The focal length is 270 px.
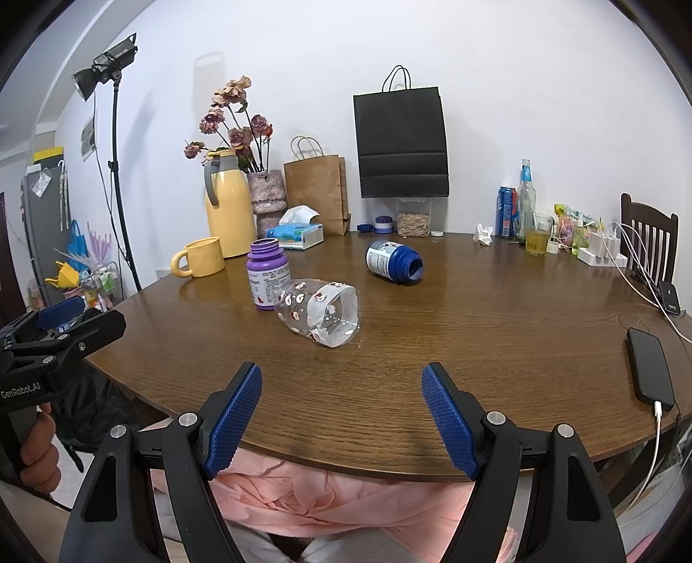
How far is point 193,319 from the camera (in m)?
0.383

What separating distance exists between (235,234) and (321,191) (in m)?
0.314

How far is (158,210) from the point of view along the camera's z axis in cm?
112.2

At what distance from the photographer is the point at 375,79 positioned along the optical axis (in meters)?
0.652

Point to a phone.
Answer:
(651, 368)

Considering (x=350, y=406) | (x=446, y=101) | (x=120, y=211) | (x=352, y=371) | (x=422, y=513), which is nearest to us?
(x=422, y=513)

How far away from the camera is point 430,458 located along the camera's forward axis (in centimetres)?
15.9

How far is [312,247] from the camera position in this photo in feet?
2.381

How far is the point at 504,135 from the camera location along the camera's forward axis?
24.53 inches

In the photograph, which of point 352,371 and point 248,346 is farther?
point 248,346

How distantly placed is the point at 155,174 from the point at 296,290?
133.0cm

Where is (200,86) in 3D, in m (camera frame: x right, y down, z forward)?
(-0.631, -0.917, 0.782)

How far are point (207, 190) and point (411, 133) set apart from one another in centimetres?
56.5

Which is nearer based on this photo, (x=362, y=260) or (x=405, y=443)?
(x=405, y=443)

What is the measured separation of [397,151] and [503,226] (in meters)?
0.406

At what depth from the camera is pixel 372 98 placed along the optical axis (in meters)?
0.604

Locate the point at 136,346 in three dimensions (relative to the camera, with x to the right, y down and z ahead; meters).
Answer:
(-0.316, 0.080, 0.312)

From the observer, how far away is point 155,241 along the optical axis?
47.79 inches

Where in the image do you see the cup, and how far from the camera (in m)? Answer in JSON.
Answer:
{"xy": [320, 312], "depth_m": 0.271}
